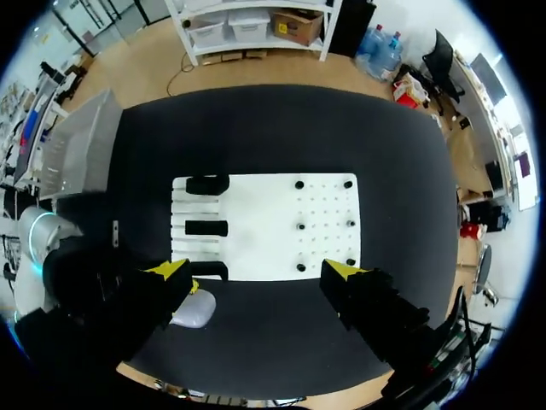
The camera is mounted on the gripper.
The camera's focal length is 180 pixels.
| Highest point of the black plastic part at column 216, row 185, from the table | 4.5 cm |
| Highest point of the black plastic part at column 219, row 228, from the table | 4.2 cm |
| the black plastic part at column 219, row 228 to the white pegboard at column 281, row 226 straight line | 8.7 cm |
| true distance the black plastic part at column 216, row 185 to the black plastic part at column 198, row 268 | 11.6 cm |
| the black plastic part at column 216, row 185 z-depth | 23.5 cm |
